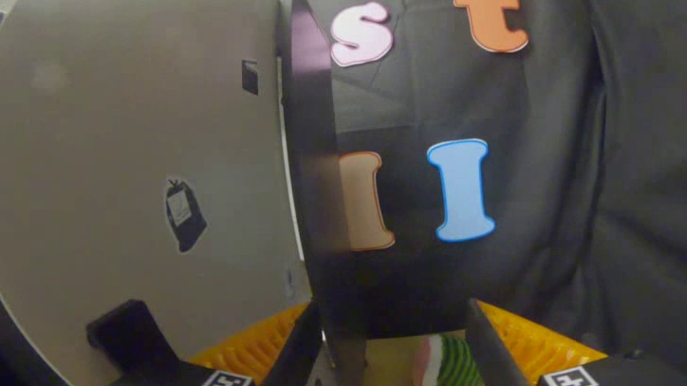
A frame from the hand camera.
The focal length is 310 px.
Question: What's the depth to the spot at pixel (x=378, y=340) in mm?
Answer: 862 millimetres

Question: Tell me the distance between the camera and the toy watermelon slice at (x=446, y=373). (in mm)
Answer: 489 millimetres

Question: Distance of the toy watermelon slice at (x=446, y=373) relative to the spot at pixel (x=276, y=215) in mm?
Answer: 479 millimetres

